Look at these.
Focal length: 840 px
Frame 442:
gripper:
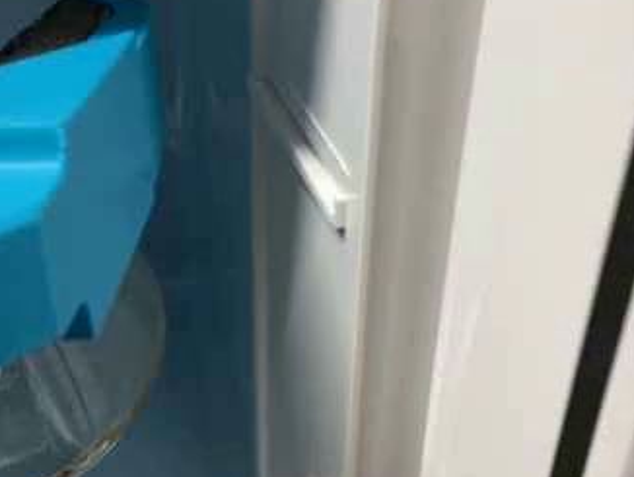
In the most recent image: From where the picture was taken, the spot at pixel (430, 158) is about 149 mm away.
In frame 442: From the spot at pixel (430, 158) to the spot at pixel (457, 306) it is 29 mm.
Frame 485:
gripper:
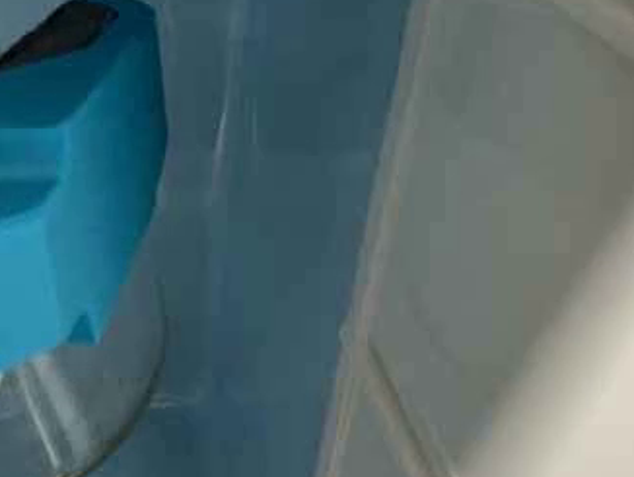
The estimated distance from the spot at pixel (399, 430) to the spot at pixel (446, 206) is 50 mm.
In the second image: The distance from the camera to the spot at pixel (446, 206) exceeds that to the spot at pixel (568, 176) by 33 mm.
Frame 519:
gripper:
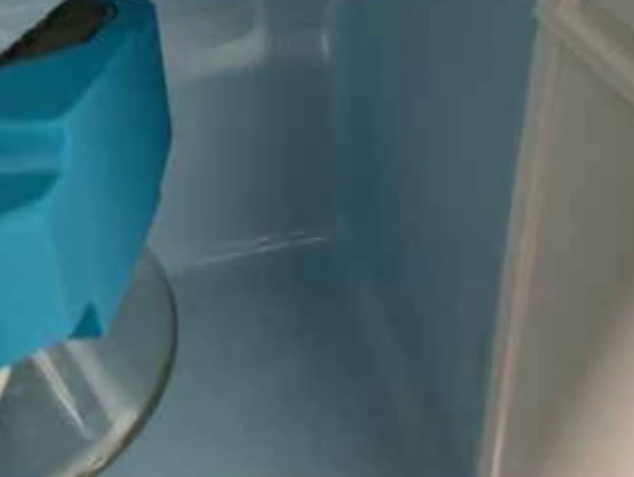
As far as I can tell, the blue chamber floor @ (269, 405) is 268 mm from the camera.
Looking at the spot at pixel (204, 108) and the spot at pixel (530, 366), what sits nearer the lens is the spot at pixel (530, 366).
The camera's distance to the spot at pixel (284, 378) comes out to 275 mm.
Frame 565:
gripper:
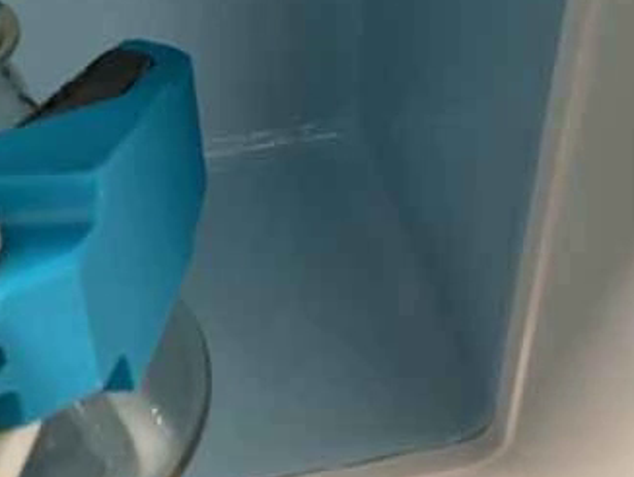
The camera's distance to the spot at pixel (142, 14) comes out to 249 mm.
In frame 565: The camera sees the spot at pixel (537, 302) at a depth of 172 mm.
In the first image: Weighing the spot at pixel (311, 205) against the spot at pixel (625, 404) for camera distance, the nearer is the spot at pixel (625, 404).
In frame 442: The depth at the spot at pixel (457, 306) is 158 mm.
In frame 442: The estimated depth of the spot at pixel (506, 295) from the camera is 147 mm.
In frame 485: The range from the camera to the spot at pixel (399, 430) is 170 mm.
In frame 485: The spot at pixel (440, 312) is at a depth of 150 mm.
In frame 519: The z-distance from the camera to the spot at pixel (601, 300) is 157 mm.
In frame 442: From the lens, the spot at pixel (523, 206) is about 138 mm away.
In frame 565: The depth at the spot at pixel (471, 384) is 215 mm.
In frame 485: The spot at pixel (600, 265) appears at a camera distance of 108 mm.
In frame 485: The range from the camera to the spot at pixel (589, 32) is 105 mm.
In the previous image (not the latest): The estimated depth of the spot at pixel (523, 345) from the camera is 193 mm.
